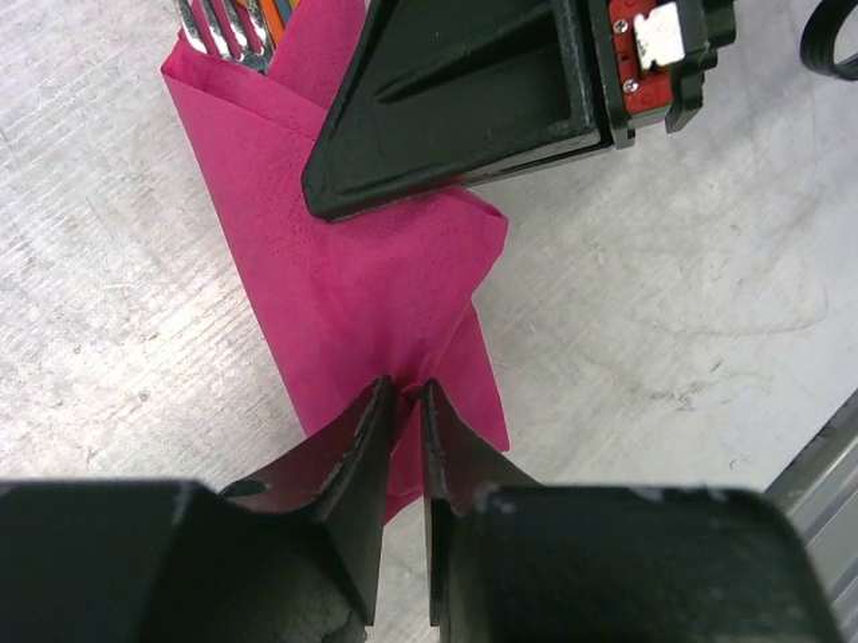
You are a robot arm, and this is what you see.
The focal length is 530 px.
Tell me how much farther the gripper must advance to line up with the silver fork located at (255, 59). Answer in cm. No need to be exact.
approximately 10 cm
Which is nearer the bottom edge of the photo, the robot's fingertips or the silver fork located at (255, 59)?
the robot's fingertips
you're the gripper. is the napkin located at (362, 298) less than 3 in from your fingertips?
yes
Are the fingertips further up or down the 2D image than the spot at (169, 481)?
up
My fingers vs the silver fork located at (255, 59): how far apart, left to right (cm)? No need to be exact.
left: 5 cm
